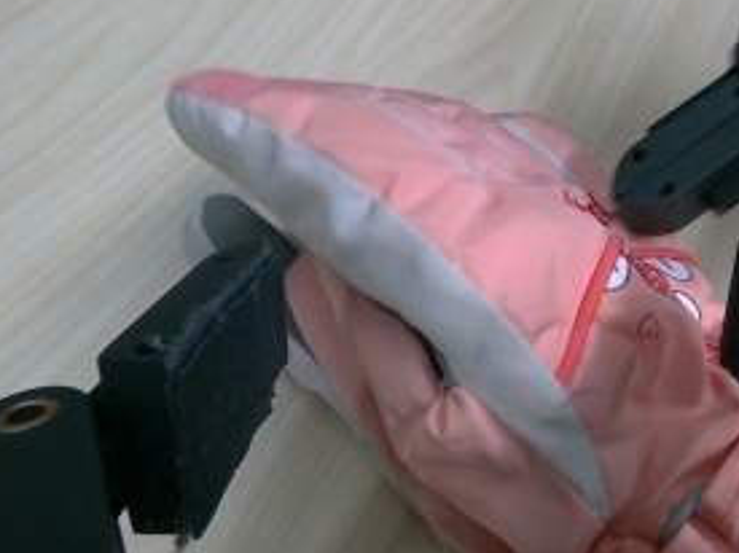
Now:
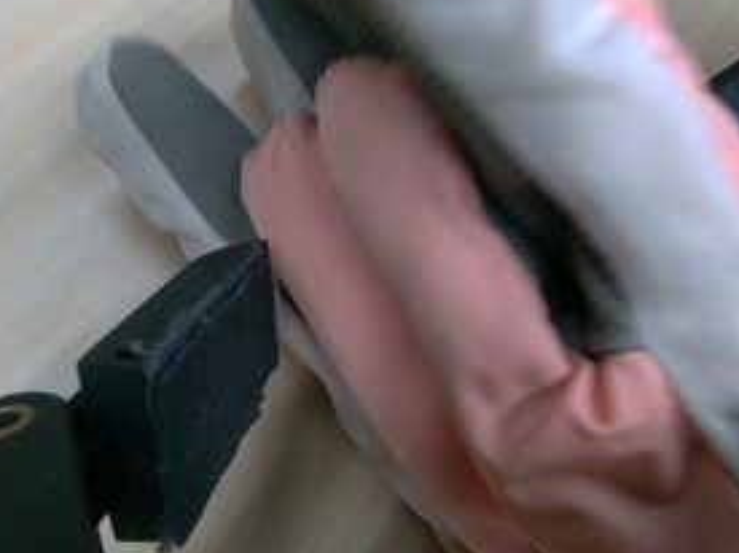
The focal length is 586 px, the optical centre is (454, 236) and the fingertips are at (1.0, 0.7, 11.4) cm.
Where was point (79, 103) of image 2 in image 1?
[184, 242]
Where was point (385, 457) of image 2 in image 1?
[375, 457]
